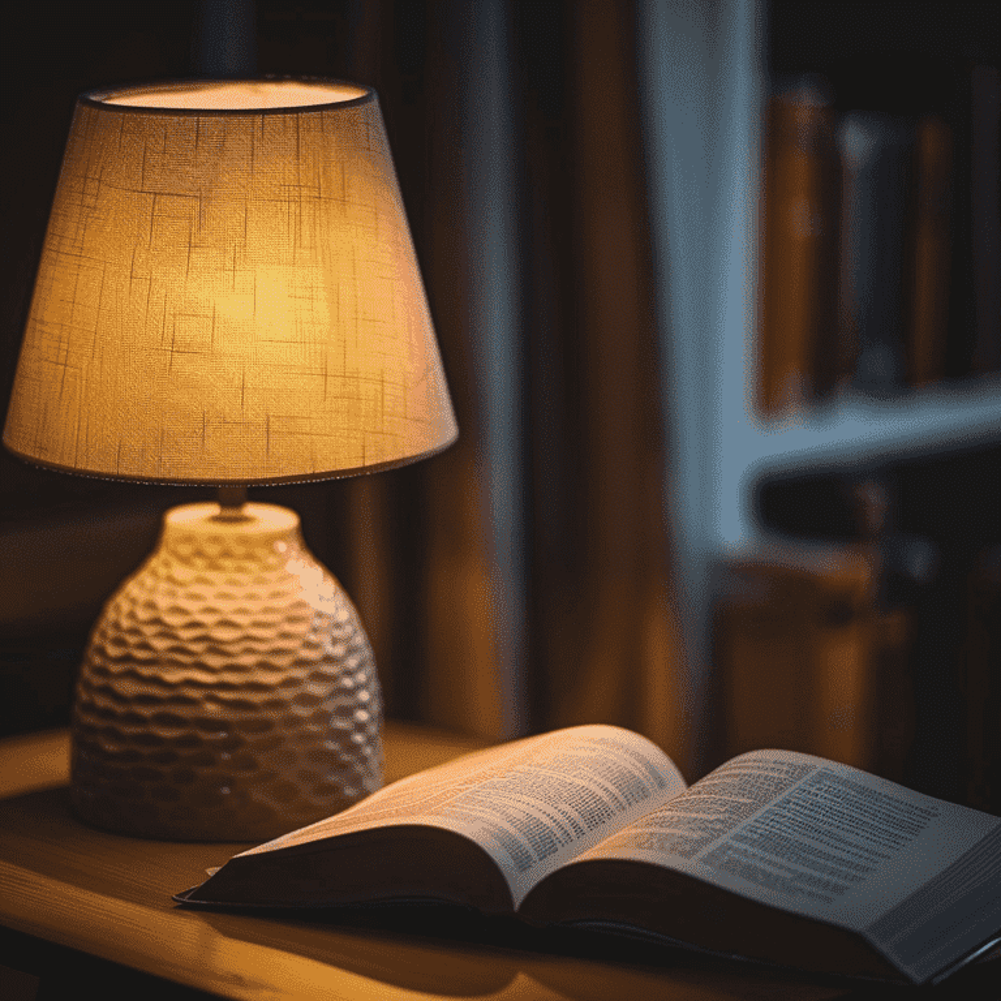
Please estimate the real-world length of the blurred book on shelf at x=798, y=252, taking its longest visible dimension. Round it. It's 0.24 metres long.
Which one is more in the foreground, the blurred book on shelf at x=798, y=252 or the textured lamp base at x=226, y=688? Pretty sure it's the textured lamp base.
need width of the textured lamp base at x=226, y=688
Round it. Looks like 0.16 metres.
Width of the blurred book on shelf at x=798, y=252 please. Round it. Approximately 0.05 metres.
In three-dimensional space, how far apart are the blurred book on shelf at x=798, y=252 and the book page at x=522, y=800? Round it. I'd say 0.75 metres.
